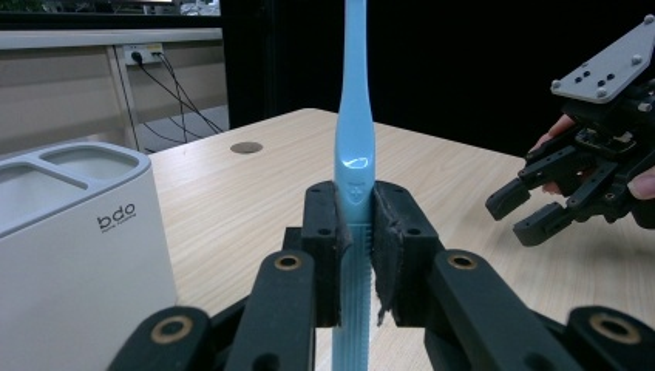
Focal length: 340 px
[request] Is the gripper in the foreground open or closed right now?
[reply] It is closed around the blue handle of a toothbrush.
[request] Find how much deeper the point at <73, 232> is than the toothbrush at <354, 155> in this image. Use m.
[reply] Roughly 0.061 m
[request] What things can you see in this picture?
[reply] Blue toothbrush, white bdo container, two grippers, table, cables, part of a hand
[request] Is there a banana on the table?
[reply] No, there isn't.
